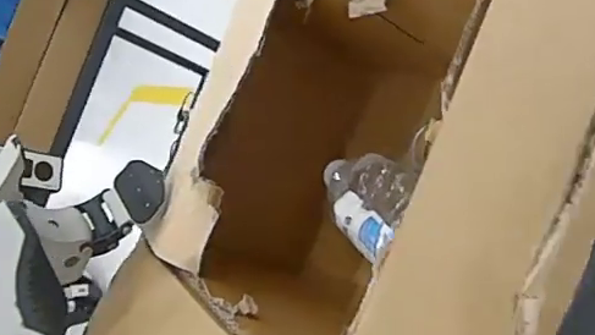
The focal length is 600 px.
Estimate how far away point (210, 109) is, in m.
0.48
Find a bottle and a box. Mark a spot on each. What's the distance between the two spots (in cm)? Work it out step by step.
Bottle: at (368, 192), depth ≈ 45.8 cm
Box: at (390, 12), depth ≈ 42.0 cm
Gap across the image ≈ 13.1 cm
Depth gap = 45.8 - 42.0 = 3.8 cm
Distance = sqrt(gap across the image^2 + depth gap^2) = sqrt(13.1^2 + 3.8^2) = 13.6 cm
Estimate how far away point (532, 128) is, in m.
0.20
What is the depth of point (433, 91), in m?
0.53
